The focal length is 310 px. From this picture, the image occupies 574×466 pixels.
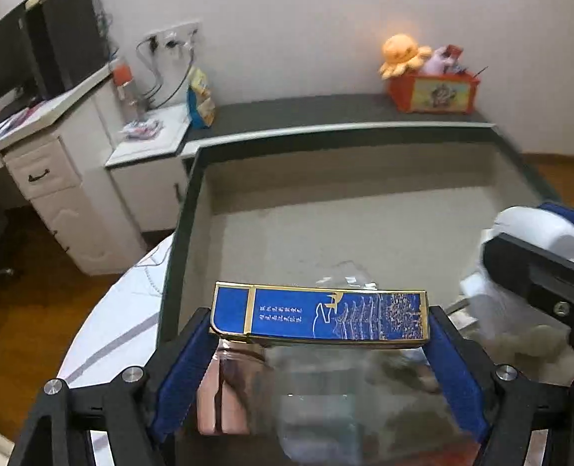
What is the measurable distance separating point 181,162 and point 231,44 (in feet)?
1.658

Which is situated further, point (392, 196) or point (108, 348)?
point (392, 196)

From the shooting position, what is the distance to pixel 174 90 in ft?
3.628

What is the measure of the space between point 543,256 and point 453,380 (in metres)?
0.048

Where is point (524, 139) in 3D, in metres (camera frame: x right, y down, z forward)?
(1.328, -0.535, 1.296)

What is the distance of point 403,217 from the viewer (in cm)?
23.9

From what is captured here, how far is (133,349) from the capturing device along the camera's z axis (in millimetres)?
183

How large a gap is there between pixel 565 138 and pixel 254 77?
187.2cm

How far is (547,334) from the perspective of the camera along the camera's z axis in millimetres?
122

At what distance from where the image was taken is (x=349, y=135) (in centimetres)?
24.1

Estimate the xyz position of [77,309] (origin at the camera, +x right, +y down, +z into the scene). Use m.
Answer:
(-0.860, 0.309, 1.009)

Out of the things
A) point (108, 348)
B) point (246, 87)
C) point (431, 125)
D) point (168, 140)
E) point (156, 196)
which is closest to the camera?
point (108, 348)

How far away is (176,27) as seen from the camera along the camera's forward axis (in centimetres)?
92.2

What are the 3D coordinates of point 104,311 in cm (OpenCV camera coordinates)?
(-14.5, 6.1, 20.7)

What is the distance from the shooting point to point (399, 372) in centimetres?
15.2

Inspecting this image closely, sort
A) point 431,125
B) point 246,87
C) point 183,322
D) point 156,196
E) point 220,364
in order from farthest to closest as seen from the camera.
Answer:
1. point 246,87
2. point 156,196
3. point 431,125
4. point 183,322
5. point 220,364

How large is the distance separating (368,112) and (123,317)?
1.052 meters

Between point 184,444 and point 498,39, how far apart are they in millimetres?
1589

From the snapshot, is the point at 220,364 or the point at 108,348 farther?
the point at 108,348

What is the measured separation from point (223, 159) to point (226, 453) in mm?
210

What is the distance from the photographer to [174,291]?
15.8 cm

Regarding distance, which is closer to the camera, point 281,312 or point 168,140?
point 281,312

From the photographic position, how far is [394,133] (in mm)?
241
